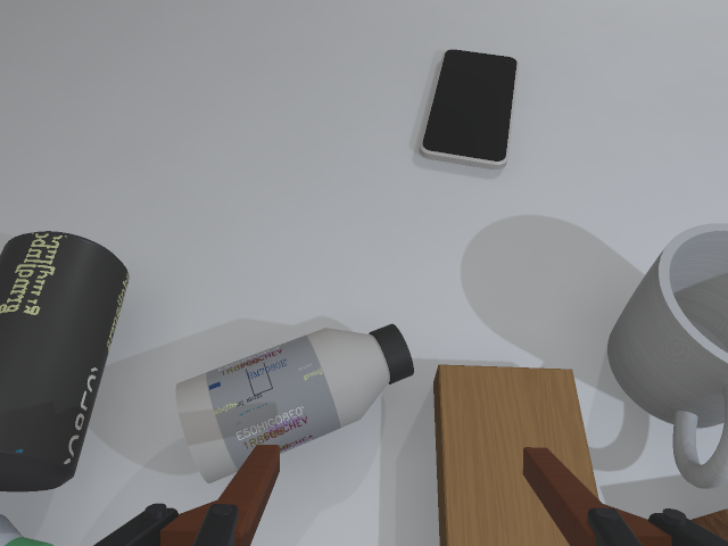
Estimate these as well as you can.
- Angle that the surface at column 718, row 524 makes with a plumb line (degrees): 0
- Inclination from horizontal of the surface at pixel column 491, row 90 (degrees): 0
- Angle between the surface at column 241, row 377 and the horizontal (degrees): 17
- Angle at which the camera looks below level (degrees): 56
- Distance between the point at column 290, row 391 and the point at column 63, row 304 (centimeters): 12.5
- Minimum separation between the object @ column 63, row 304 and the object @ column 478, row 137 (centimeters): 22.7
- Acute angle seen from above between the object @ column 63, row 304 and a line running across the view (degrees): 88
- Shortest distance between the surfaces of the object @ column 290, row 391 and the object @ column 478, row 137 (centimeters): 16.5
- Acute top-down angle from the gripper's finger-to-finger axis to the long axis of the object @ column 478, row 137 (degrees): 77
